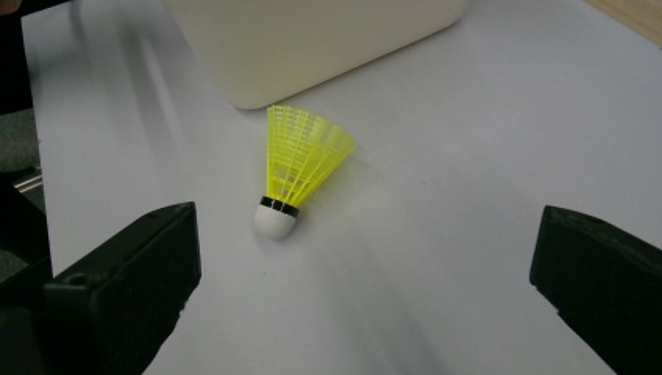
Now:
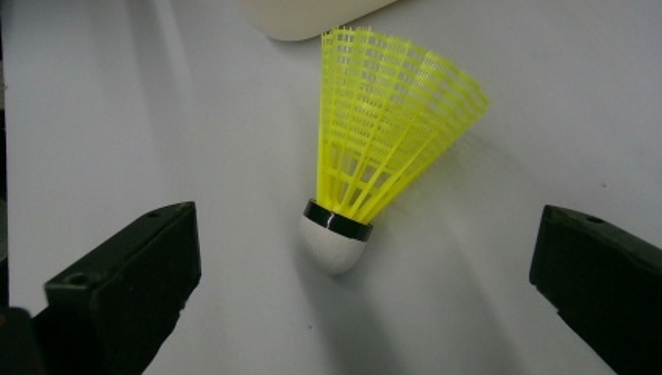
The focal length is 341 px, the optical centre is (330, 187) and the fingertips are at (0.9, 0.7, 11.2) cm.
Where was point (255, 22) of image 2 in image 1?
[227, 98]
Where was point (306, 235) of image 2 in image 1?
[261, 213]
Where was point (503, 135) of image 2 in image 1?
[374, 160]
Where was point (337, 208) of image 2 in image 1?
[277, 198]
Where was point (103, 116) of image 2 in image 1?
[118, 157]
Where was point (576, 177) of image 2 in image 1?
[412, 181]
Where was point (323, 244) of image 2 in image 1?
[271, 217]
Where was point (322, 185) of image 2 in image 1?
[269, 185]
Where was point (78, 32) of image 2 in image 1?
[97, 102]
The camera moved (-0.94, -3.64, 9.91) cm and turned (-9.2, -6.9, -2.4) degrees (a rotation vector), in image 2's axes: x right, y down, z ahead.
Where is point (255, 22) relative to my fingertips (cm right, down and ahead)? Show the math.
Same point in image 1: (227, 98)
Lens distortion: small
With the camera's turn undone = (227, 98) rotated by (9.2, 6.9, 2.4) degrees = (271, 36)
Shift in x = 271 - 255 = 16 px
Pixels from centre = 271 - 330 = -59 px
Depth = (focal length * move right - pixels from centre * move ahead) / shift = (341 * (-0.94) - (-59) * 9.91) / 16 = (-320.54 - (-584.69)) / 16 = 264.15 / 16 = 16.5 cm
Right of the camera = (x - centre x) * depth / focal length = (255 - 330) * 16.5 / 341 = -3.6 cm
Down from the camera = (y - centre y) * depth / focal length = (22 - 187) * 16.5 / 341 = -8.0 cm
Offset = (right, down, depth) - fingertips = (-3.6, -8.0, 16.5) - (0.9, 0.7, 11.2) = (-4.5, -8.7, 5.3) cm
Between the fingers? no
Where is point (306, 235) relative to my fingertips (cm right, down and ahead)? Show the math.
Same point in image 1: (261, 213)
Lens distortion: small
With the camera's turn undone = (261, 213) rotated by (9.2, 6.9, 2.4) degrees = (303, 156)
Shift in y = 156 - 235 = -79 px
Pixels from centre = 156 - 187 = -31 px
Depth = (focal length * move down - pixels from centre * move ahead) / shift = (341 * (-3.64) - (-31) * 9.91) / (-79) = (-1241.24 - (-307.21)) / (-79) = -934.03 / (-79) = 11.8 cm
Right of the camera = (x - centre x) * depth / focal length = (306 - 330) * 11.8 / 341 = -0.8 cm
Down from the camera = (y - centre y) * depth / focal length = (235 - 187) * 11.8 / 341 = 1.7 cm
Offset = (right, down, depth) - fingertips = (-0.8, 1.7, 11.8) - (0.9, 0.7, 11.2) = (-1.7, 1.0, 0.6) cm
Between the fingers? maybe
